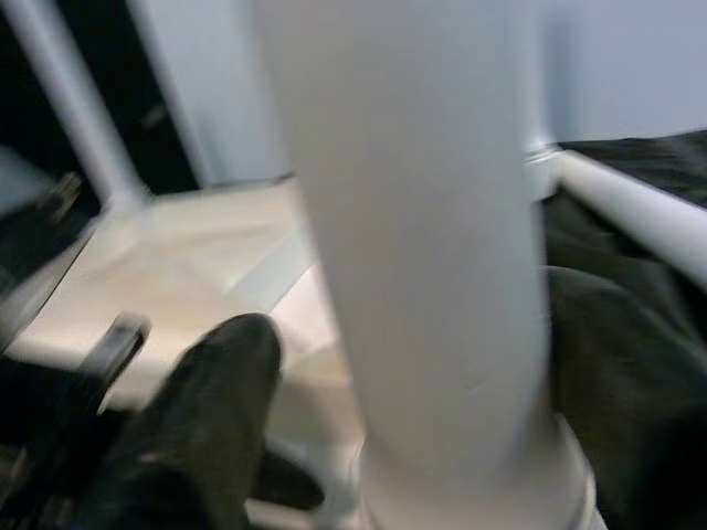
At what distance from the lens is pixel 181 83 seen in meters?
0.81

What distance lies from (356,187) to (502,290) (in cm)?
2.7

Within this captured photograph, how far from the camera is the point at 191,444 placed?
6.1 centimetres

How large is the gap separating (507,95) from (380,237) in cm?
2.6

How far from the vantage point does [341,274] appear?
0.228 feet

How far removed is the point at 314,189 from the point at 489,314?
0.03 metres

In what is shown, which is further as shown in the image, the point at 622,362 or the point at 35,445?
the point at 35,445

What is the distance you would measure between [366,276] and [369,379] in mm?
20

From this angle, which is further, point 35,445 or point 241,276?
point 241,276

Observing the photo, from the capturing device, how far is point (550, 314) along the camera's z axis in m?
0.08

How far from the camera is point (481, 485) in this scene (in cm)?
8.0

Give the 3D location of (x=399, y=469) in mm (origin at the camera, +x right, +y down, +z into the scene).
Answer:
(8, 39, 82)

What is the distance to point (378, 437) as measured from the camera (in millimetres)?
82

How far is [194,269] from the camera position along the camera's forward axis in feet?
1.45

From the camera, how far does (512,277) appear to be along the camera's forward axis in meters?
0.07

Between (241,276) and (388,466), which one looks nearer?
(388,466)

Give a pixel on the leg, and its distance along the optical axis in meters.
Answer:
(431, 277), 0.065 meters

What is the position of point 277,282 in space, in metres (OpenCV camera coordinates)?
(-0.068, 0.022, 0.406)
